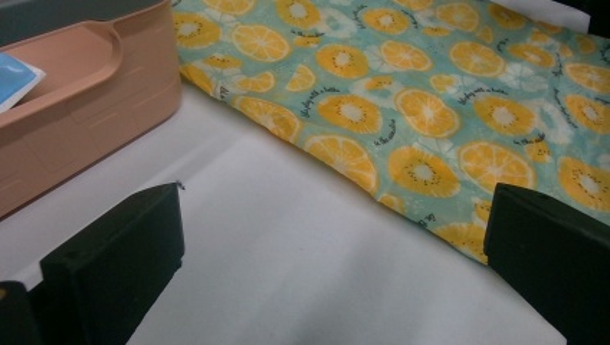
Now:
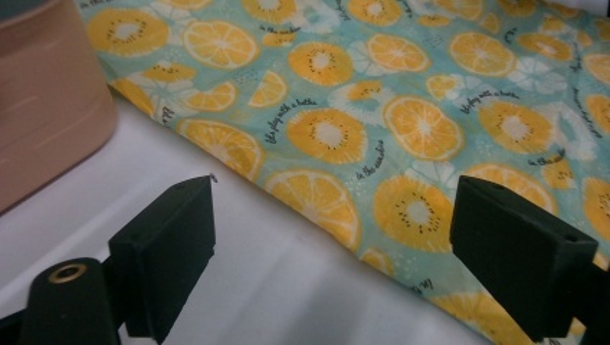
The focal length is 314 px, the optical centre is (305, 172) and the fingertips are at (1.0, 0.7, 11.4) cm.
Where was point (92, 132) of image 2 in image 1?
[167, 103]
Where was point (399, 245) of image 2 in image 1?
[408, 191]
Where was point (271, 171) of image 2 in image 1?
[308, 134]
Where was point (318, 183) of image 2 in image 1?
[345, 144]
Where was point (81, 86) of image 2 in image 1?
[168, 64]
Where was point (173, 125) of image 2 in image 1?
[229, 100]
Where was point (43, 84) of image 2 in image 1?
[148, 58]
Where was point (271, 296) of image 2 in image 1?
[308, 225]
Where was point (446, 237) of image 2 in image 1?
[446, 189]
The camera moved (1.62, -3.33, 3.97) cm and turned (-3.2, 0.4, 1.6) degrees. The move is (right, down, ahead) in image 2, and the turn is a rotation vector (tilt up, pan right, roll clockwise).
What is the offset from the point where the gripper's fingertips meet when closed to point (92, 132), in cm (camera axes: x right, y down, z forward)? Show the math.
In image 1: (167, 103)
Lens distortion: small
With the camera's turn undone = (167, 103) rotated by (3.2, -0.4, -1.6) degrees = (160, 88)
Disparity in x = 160 - 92 = 68 px
Pixels from centre = 160 - 305 = -145 px
Depth = (focal length · move right - pixels from centre · move ahead) / disparity = (314 · 1.62 - (-145) · 3.97) / 68 = (508.68 - (-575.65)) / 68 = 1084.33 / 68 = 15.9 cm
Right of the camera = (x - centre x) · depth / focal length = (92 - 305) · 15.9 / 314 = -10.8 cm
Down from the camera = (y - centre y) · depth / focal length = (132 - 172) · 15.9 / 314 = -2.0 cm
Offset = (right, down, depth) - fingertips = (-10.8, -2.0, 15.9) - (1.0, 0.7, 11.4) = (-11.8, -2.7, 4.5) cm
Between the fingers? no
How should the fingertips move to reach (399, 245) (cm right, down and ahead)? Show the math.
In image 1: (408, 191)
Lens distortion: small
With the camera's turn undone = (408, 191) rotated by (3.2, -0.4, -1.6) degrees = (406, 171)
Disparity in y = 171 - 245 = -74 px
Pixels from centre = 171 - 172 = -1 px
Depth = (focal length · move down - pixels from centre · move ahead) / disparity = (314 · (-3.33) - (-1) · 3.97) / (-74) = (-1045.62 - (-3.97)) / (-74) = -1041.65 / (-74) = 14.1 cm
Right of the camera = (x - centre x) · depth / focal length = (399 - 305) · 14.1 / 314 = 4.2 cm
Down from the camera = (y - centre y) · depth / focal length = (245 - 172) · 14.1 / 314 = 3.3 cm
Offset = (right, down, depth) - fingertips = (4.2, 3.3, 14.1) - (1.0, 0.7, 11.4) = (3.2, 2.6, 2.7) cm
Between the fingers? no
